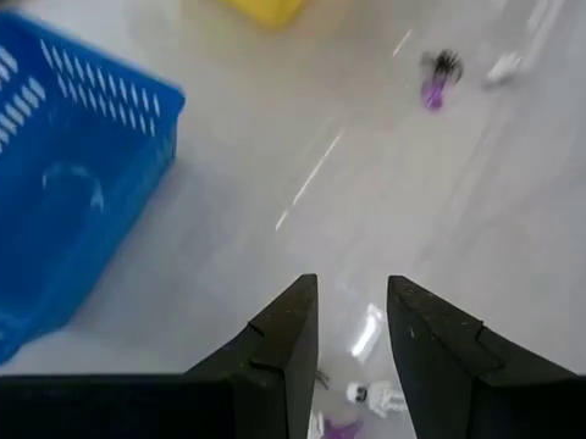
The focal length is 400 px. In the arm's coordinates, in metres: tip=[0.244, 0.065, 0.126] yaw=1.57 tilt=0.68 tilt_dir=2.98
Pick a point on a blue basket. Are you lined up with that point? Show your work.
Blue basket: pixel (50, 122)
Where the gripper would land if lowered straight down: (307, 325)
Gap right in the image: about -0.165 m
Gap up in the image: about 0.124 m
Image right, in the arm's axes = (cos(yaw), sin(yaw)) = (cos(1.57), sin(1.57)) = (0.001, 1.000)
Image up, in the arm's axes = (-sin(yaw), cos(yaw)) = (-1.000, 0.001)
Move = gap right * image right + gap up * image up = -0.165 * (0.001, 1.000) + 0.124 * (-1.000, 0.001) = (-0.124, -0.165) m
Target = tip + move = (0.244, 0.065) + (-0.124, -0.165) = (0.120, -0.100) m
Length of the move = sqrt((-0.124)^2 + (-0.165)^2) = 0.206 m
Lined up (within 0.02 m)? 0.206 >= 0.02, so no
